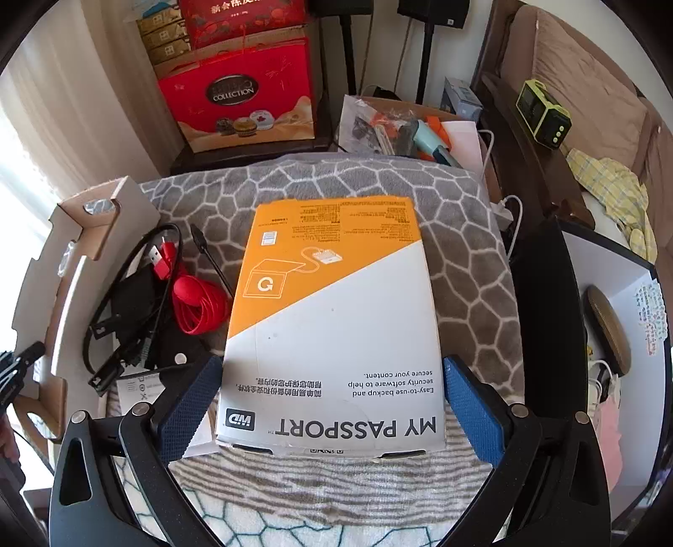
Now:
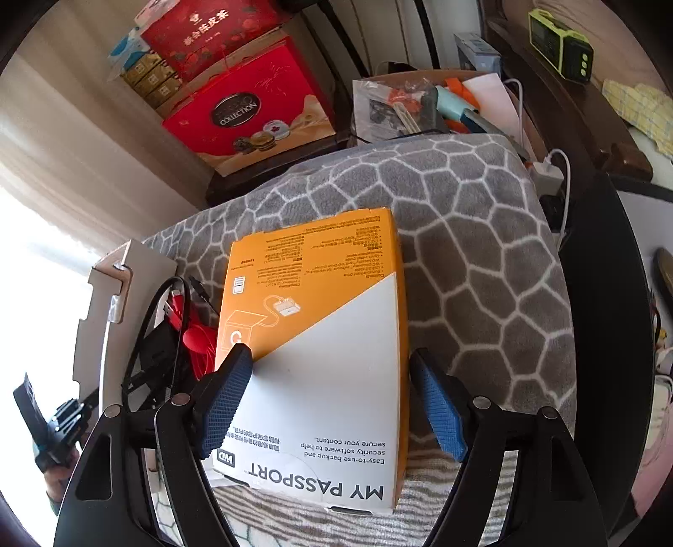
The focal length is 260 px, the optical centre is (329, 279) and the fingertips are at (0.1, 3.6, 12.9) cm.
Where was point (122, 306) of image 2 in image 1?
[100, 245]
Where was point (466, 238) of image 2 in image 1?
[444, 241]
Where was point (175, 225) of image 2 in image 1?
[159, 180]
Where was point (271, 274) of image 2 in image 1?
[308, 231]
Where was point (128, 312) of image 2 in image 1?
[106, 252]
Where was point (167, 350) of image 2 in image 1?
[145, 300]
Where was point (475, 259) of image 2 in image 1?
[449, 256]
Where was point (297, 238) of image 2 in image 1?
[333, 207]
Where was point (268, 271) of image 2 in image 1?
[305, 228]
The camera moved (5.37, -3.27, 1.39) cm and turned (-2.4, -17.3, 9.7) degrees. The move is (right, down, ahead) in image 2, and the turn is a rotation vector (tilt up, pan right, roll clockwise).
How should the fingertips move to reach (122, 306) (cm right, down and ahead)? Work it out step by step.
Same point in image 1: (100, 245)
Lens distortion: large, but it has little effect on this depth
With the camera's turn undone = (100, 245) rotated by (2.4, 17.3, -9.7) degrees = (210, 267)
Shift in x = 210 - 122 = 88 px
Pixels from centre = 210 - 329 = -119 px
Depth = (focal length · move right - pixels from centre · move ahead) / shift = (260 · 5.37 - (-119) · 1.39) / 88 = (1396.2 - (-165.41)) / 88 = 1561.61 / 88 = 17.7 cm
Right of the camera ≈ -18.6 cm
Down from the camera ≈ 2.4 cm
From the fingertips = (right, down, depth) - fingertips = (-18.6, 2.4, 17.7) - (0.1, 3.6, 12.9) = (-18.7, -1.2, 4.8) cm
Between the fingers? no
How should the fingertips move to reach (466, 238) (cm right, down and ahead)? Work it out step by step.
Same point in image 1: (444, 241)
Lens distortion: large, but it has little effect on this depth
With the camera's turn undone = (444, 241) rotated by (2.4, 17.3, -9.7) degrees = (546, 190)
Shift in x = 546 - 466 = 80 px
Pixels from centre = 546 - 329 = 217 px
Depth = (focal length · move right - pixels from centre · move ahead) / shift = (260 · 5.37 - 217 · 1.39) / 80 = (1396.2 - 301.63) / 80 = 1094.57 / 80 = 13.7 cm
Right of the camera ≈ 8.0 cm
Down from the camera ≈ -2.4 cm
From the fingertips = (right, down, depth) - fingertips = (8.0, -2.4, 13.7) - (0.1, 3.6, 12.9) = (7.9, -6.0, 0.8) cm
Between the fingers? no
